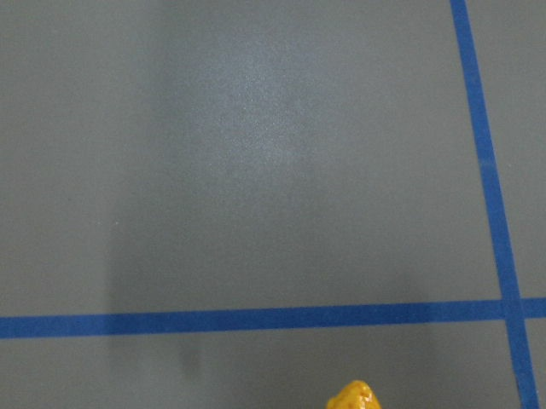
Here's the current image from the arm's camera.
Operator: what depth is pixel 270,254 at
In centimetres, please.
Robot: 20.3 cm
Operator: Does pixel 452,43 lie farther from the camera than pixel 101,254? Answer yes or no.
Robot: yes
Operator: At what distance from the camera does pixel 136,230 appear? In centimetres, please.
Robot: 20.3 cm
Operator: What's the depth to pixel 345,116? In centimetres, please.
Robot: 22.4 cm
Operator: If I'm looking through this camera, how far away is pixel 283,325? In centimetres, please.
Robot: 19.4 cm
